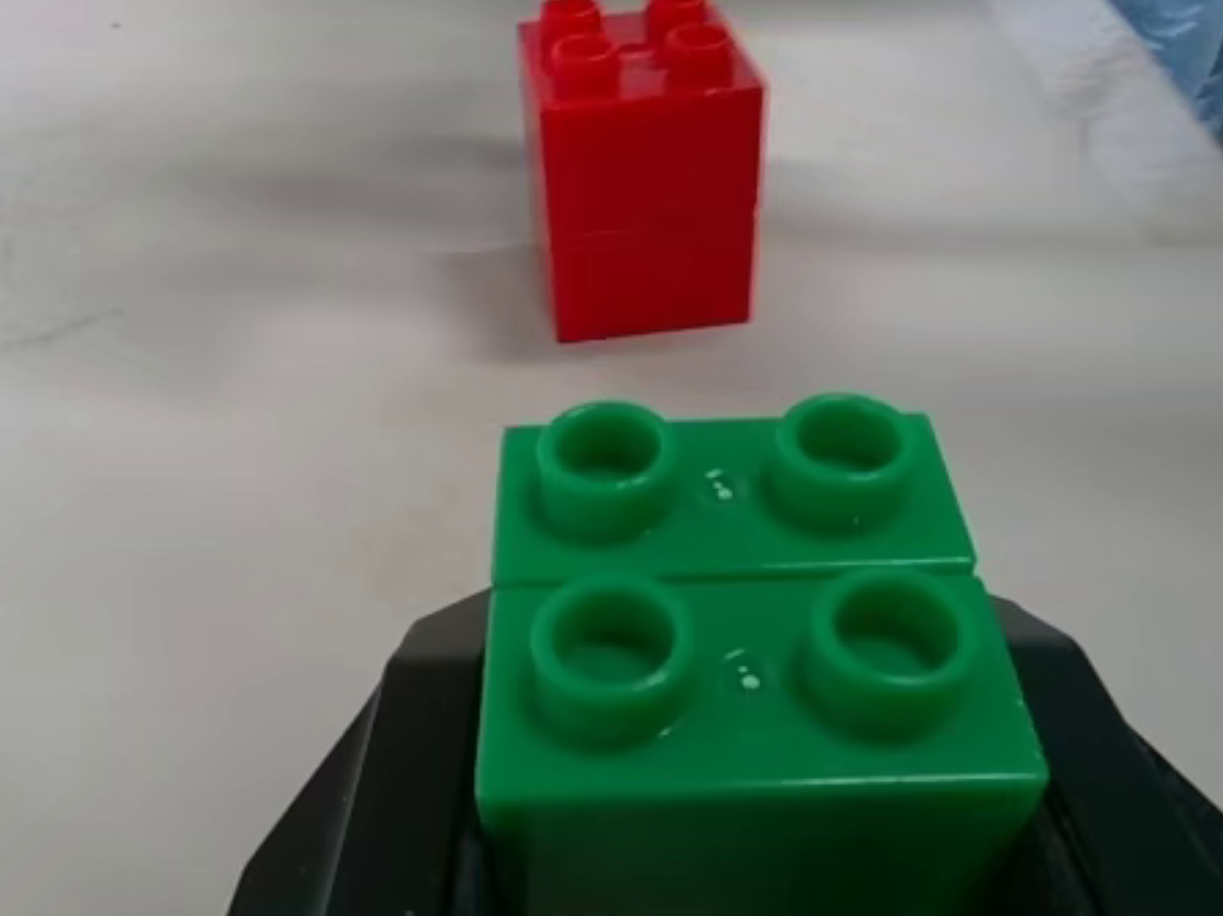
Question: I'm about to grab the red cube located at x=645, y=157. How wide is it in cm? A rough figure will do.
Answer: Looks like 3 centimeters.

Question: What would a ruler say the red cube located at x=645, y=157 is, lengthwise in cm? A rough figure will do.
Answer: 5 centimeters or so.

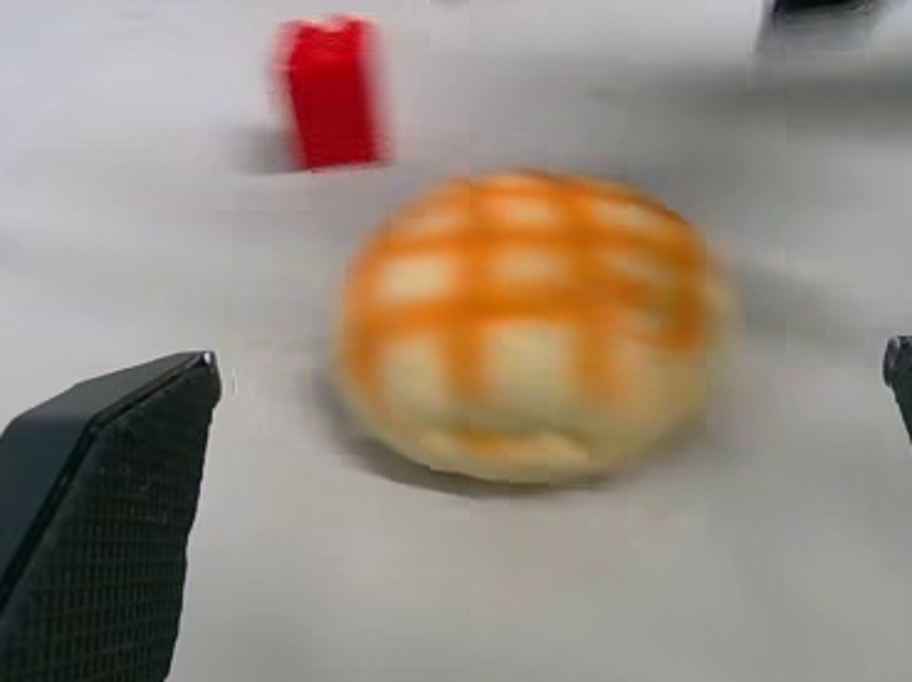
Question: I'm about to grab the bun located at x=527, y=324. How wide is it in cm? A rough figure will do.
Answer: Looks like 9 centimeters.

